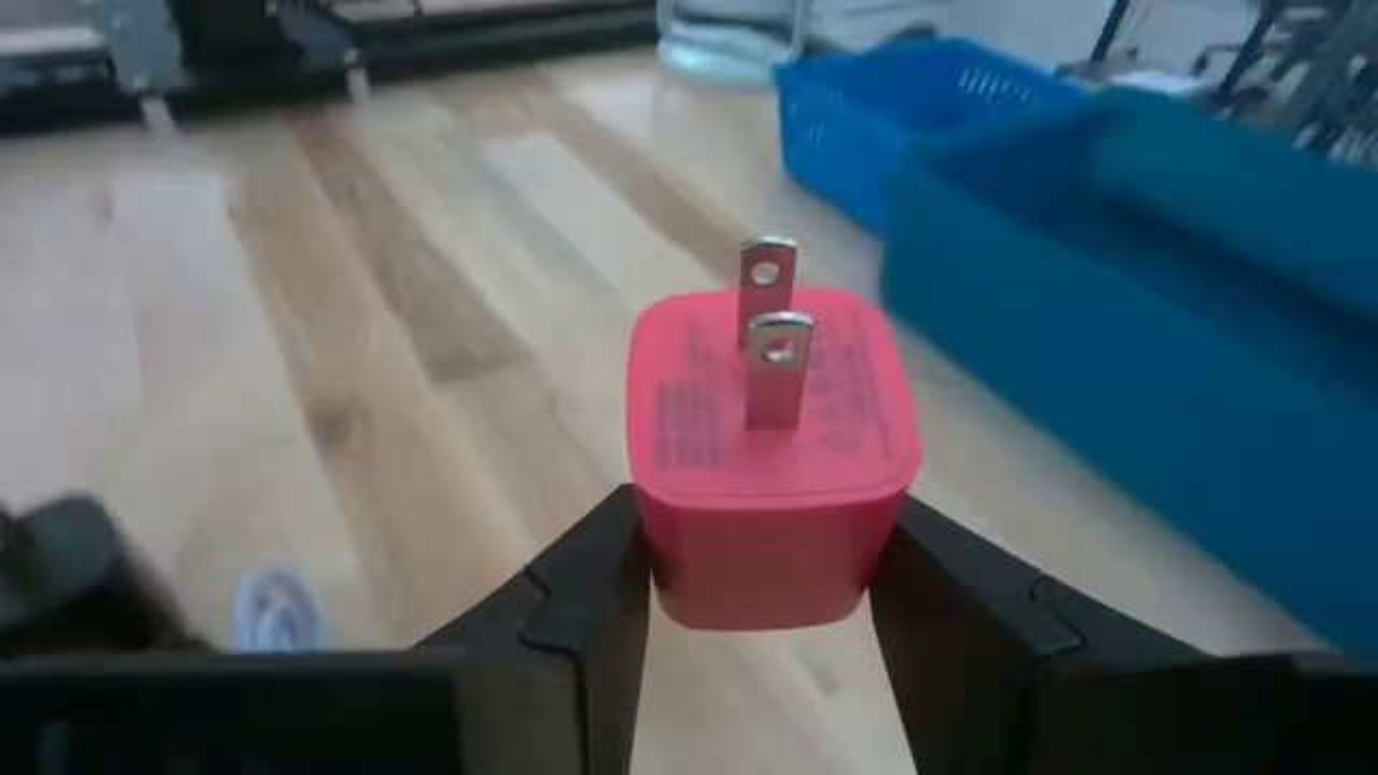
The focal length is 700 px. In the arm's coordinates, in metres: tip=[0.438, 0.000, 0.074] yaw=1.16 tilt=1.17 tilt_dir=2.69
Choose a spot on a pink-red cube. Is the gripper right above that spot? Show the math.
Pink-red cube: pixel (765, 457)
Going straight down, the gripper lands at: (758, 508)
Error right in the image ≈ -0.004 m
Error up in the image ≈ -0.014 m, ignoring height (the point only appears above the landing spot because of the viewpoint)
Image right, in the arm's axes = (cos(yaw), sin(yaw)) = (cos(1.16), sin(1.16)) = (0.399, 0.917)
Image up, in the arm's axes = (-sin(yaw), cos(yaw)) = (-0.917, 0.399)
Move = error right × image right + error up × image up = -0.004 × (0.399, 0.917) + (-0.014) × (-0.917, 0.399) = (0.011, -0.009) m
Goal = tip + move = (0.438, 0.000) + (0.011, -0.009) = (0.449, -0.009) m
Length of the move = √(0.011² + (-0.009)²) = 0.014 m
Lined up (within 0.02 m)? 0.014 < 0.02, so yes
